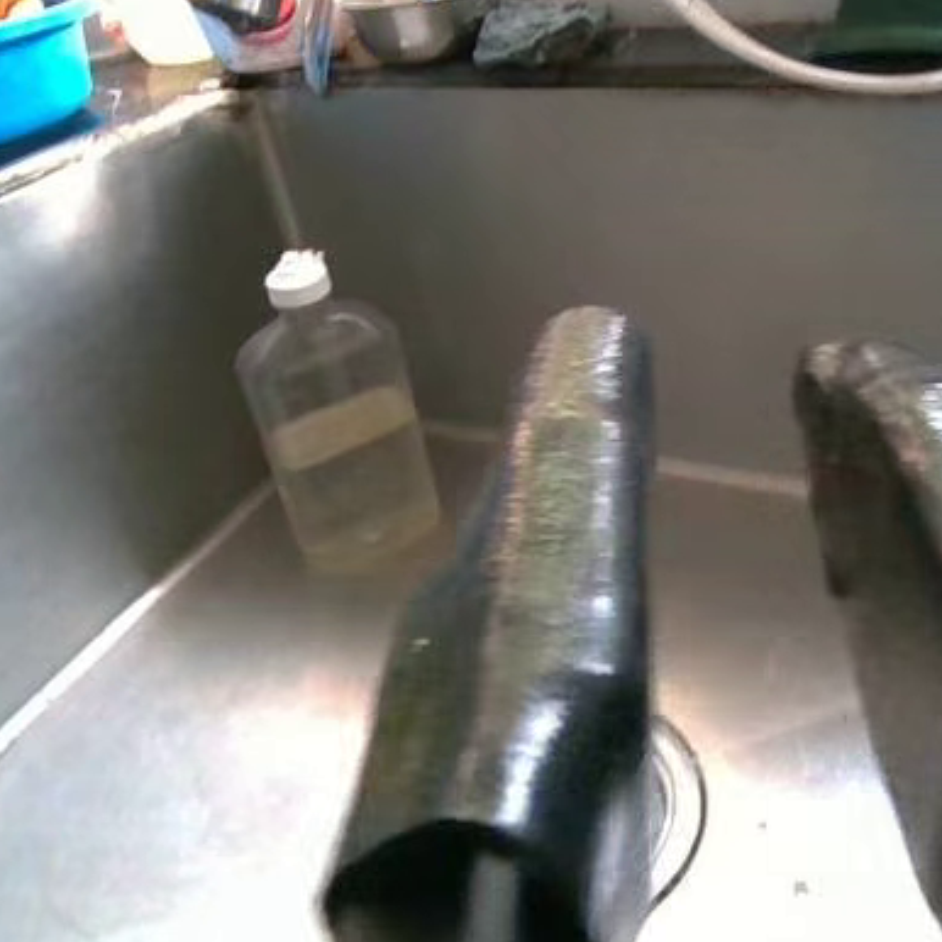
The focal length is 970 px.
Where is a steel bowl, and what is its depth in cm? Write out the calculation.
Position in the image: (425, 15)
Endpoints: (356, 29), (491, 6)
Apparent span = sqrt((491 - 356)**2 + (29 - 6)**2) = 137 px
Physical span ~ 6.9 cm
Distance from the camera = focal length * physical span / apparent span = 970 * 6.9 / 137 = 48.9 cm
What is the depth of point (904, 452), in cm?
7.2
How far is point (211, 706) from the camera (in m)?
0.439
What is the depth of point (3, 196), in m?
0.407
